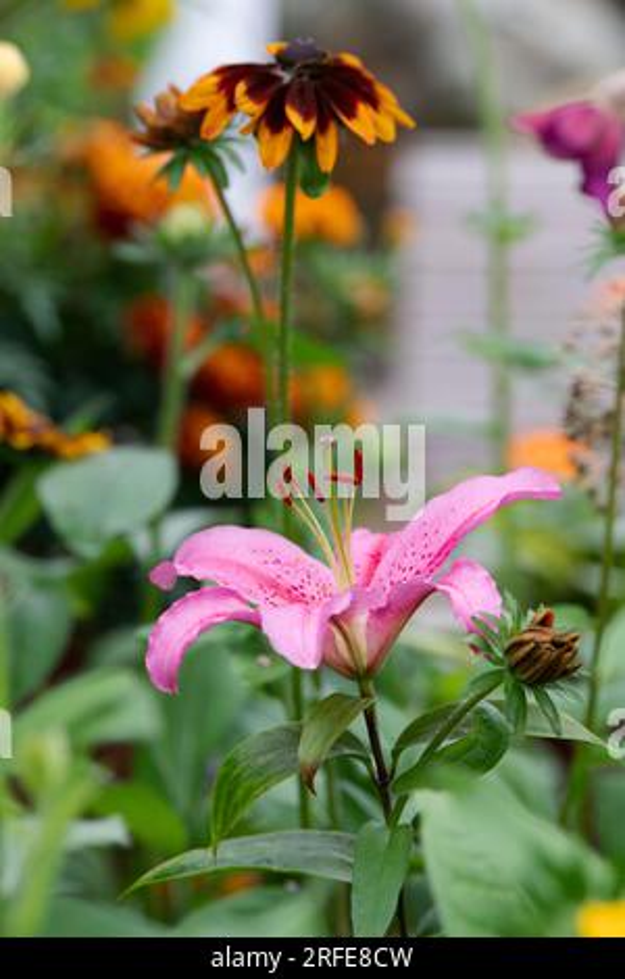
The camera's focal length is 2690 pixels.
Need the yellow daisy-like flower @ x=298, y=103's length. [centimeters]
9.6cm end to end.

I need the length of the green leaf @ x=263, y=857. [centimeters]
I'd put the green leaf @ x=263, y=857 at 8.7cm.

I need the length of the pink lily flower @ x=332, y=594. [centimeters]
Maybe 16.3cm.

